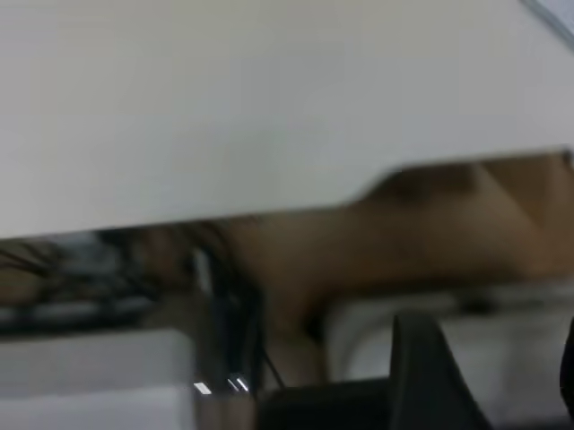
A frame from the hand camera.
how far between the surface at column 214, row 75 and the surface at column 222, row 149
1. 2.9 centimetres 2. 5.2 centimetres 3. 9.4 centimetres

2

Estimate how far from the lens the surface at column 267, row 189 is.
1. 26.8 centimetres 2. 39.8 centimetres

2

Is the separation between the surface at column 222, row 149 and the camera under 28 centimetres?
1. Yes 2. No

2

